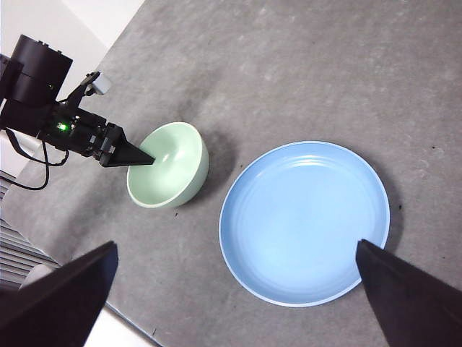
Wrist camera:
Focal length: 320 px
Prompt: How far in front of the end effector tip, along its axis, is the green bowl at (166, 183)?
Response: 0.364 metres

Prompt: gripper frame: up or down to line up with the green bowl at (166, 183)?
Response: down

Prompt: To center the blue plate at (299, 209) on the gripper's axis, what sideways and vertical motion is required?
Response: 0.077 metres to the right, then 0.115 metres down

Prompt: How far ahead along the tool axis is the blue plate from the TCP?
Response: 0.253 metres

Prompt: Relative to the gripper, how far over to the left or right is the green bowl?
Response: 0.110 metres to the left

